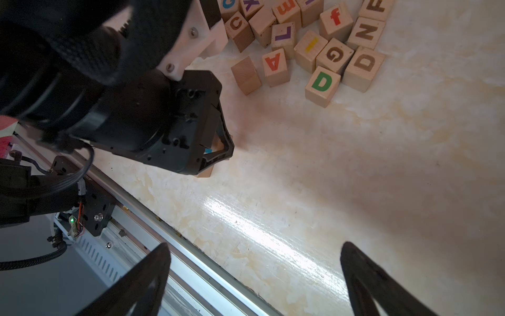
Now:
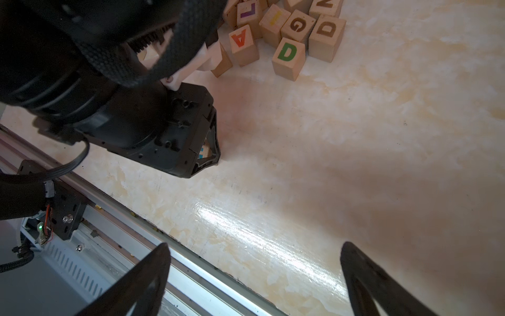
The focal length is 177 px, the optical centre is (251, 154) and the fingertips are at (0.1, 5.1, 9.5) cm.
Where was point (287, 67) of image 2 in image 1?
[321, 97]
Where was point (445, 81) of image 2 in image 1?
[485, 125]
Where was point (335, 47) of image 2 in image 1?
[371, 80]
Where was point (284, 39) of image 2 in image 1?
[319, 68]
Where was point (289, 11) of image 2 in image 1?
[326, 39]
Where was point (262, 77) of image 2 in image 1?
[292, 100]
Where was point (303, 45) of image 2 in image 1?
[339, 76]
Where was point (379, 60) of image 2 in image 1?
[415, 95]
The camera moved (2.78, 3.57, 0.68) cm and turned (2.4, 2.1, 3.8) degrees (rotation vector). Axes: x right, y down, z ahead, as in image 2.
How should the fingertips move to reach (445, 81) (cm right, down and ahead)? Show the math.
In image 1: (485, 125)
Lens distortion: small
Corrected for the turn = (485, 125) rotated by (-2.4, -2.1, -3.8) degrees = (464, 119)
Shift in y = 119 - 81 = 38 px
Pixels from centre = 119 - 154 = -35 px
Depth = (focal length * move down - pixels from centre * move ahead) / shift = (177 * 3.57 - (-35) * 0.68) / 38 = (631.89 - (-23.8)) / 38 = 655.69 / 38 = 17.3 cm
Right of the camera: about 19.0 cm
Down from the camera: about -6.7 cm
From the fingertips = (right, down, depth) - fingertips = (19.0, -6.7, 17.3) - (0.1, 5.1, 9.5) = (18.9, -11.8, 7.8) cm
Is that point where the fingertips would close? no
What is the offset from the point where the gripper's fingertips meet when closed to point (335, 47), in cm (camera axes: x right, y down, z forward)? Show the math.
In image 1: (371, 80)
Lens distortion: small
Corrected for the turn = (371, 80) rotated by (-2.4, -2.1, -3.8) degrees = (355, 83)
Shift in y = 83 - 47 = 36 px
Pixels from centre = 83 - 154 = -71 px
Depth = (focal length * move down - pixels from centre * move ahead) / shift = (177 * 3.57 - (-71) * 0.68) / 36 = (631.89 - (-48.28)) / 36 = 680.17 / 36 = 18.9 cm
Right of the camera: about 8.9 cm
Down from the camera: about -10.7 cm
From the fingertips = (right, down, depth) - fingertips = (8.9, -10.7, 18.9) - (0.1, 5.1, 9.5) = (8.8, -15.8, 9.4) cm
Is that point where the fingertips would close? no
